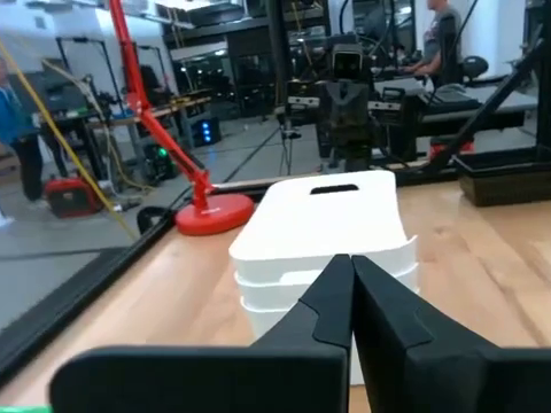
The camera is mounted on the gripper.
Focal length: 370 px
1. Which is closer to the camera if you compare the point at (95, 150) and the point at (262, 319)?
A) the point at (95, 150)
B) the point at (262, 319)
B)
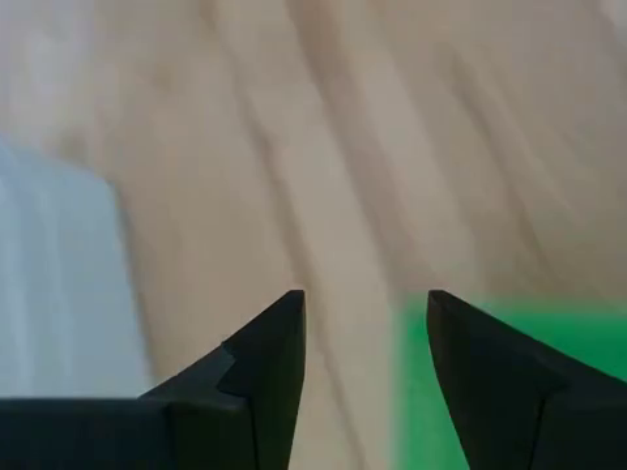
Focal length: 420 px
2. Which is closer to the camera if you compare the point at (320, 394) and the point at (268, 346)?
A) the point at (268, 346)
B) the point at (320, 394)
A)
